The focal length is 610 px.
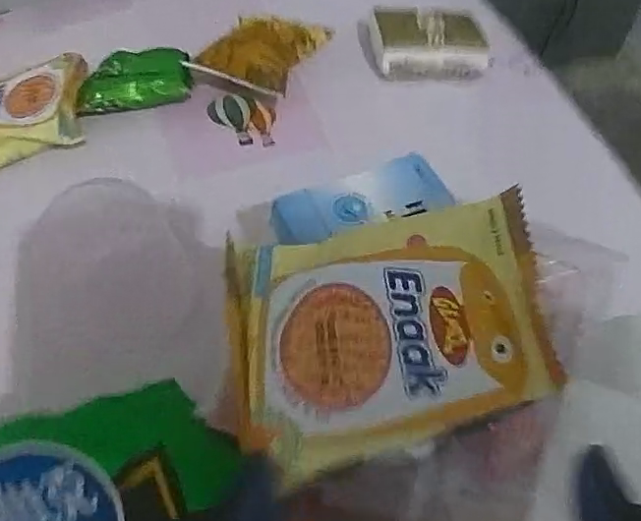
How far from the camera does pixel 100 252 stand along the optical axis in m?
0.297

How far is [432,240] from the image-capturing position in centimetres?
19.6

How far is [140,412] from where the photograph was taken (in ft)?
0.720

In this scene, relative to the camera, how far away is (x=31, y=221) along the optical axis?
0.306m

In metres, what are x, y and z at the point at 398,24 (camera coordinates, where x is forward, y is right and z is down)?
(0.385, 0.048, -0.160)

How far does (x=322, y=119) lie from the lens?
361 mm

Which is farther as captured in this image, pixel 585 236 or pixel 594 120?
pixel 594 120

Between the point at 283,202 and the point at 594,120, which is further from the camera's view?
the point at 594,120

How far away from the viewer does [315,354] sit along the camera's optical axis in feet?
0.583

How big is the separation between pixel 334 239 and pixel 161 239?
0.438 ft

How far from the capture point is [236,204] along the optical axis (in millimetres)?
317

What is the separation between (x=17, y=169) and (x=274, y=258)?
220mm

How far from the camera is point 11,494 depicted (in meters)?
0.160

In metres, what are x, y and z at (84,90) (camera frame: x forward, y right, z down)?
(0.342, -0.147, -0.104)

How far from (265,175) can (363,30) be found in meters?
0.164

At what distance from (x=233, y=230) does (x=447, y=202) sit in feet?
0.381

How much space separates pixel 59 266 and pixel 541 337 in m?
0.234

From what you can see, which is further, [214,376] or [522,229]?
[214,376]

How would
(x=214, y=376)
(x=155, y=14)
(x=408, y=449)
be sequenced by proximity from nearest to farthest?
(x=408, y=449)
(x=214, y=376)
(x=155, y=14)

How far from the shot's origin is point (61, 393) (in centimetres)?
25.1

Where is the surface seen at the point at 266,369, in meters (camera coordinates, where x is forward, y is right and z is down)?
(0.176, -0.016, 0.032)

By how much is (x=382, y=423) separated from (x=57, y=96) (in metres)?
0.286

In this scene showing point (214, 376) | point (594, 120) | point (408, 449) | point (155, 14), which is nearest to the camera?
point (408, 449)
